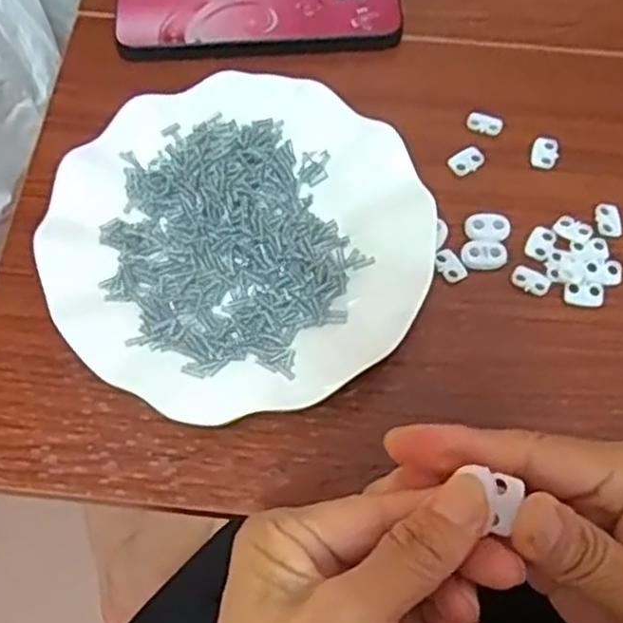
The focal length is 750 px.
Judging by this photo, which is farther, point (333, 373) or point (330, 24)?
point (330, 24)

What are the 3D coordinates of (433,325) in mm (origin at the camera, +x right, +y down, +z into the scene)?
(60, 7, 366)

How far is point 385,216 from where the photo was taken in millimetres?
378

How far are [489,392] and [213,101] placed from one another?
0.684 ft

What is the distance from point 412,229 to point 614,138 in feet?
0.444

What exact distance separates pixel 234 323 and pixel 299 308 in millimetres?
32

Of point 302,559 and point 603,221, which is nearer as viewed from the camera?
point 302,559

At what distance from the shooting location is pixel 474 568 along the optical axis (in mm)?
224

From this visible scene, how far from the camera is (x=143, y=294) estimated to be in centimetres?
36.1

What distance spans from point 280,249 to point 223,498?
122 millimetres

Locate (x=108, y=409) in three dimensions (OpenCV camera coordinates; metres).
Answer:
(-0.095, 0.046, 0.347)

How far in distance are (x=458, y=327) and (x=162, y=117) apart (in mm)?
188

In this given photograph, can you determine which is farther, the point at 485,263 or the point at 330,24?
the point at 330,24

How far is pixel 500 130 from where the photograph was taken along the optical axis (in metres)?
0.417

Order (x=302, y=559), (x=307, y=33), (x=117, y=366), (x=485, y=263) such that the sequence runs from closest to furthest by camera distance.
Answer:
1. (x=302, y=559)
2. (x=117, y=366)
3. (x=485, y=263)
4. (x=307, y=33)

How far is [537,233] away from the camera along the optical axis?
0.388 m

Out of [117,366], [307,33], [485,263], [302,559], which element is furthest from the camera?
[307,33]

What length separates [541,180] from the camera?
0.404m

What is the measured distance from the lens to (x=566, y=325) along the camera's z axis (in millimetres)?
365

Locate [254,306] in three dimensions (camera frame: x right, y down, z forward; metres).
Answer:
(-0.028, -0.002, 0.359)

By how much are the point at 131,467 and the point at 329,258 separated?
0.139 meters

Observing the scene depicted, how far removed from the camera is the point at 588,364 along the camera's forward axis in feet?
1.169

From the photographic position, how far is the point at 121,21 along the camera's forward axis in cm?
44.1
